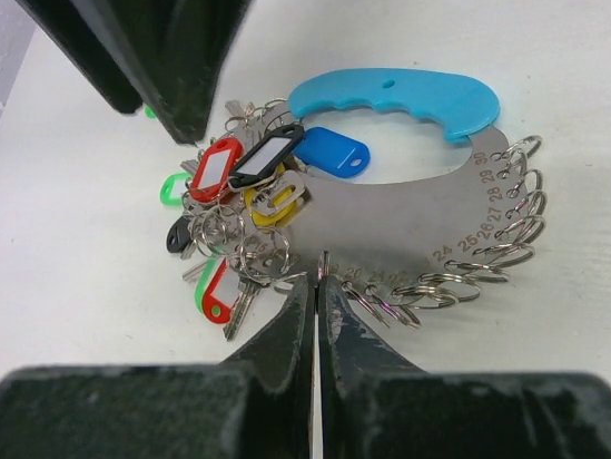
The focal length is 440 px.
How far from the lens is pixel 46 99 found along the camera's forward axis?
469mm

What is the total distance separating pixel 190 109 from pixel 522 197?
0.400 ft

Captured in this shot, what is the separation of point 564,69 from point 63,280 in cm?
35.5

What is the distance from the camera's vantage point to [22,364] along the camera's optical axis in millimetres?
339

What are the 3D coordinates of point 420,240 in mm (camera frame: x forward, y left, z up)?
(167, -45, -4)

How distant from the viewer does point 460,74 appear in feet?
0.644

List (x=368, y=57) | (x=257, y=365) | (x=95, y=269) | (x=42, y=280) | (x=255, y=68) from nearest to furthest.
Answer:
(x=257, y=365), (x=368, y=57), (x=255, y=68), (x=95, y=269), (x=42, y=280)

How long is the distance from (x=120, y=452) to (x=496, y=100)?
185mm

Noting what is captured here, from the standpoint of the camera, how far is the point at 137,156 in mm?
334

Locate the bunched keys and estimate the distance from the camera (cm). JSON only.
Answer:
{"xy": [235, 201], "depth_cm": 21.0}

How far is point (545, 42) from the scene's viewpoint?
0.177 meters

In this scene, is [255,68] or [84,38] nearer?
[84,38]

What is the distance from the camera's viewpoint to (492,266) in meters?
0.155

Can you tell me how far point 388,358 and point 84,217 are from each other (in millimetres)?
336

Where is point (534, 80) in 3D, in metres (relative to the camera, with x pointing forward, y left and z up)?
(0.175, -0.096, 0.062)

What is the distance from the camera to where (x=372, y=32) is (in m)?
0.234

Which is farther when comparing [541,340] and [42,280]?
[42,280]

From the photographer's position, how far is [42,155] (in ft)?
1.417

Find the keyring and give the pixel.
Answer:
(407,223)
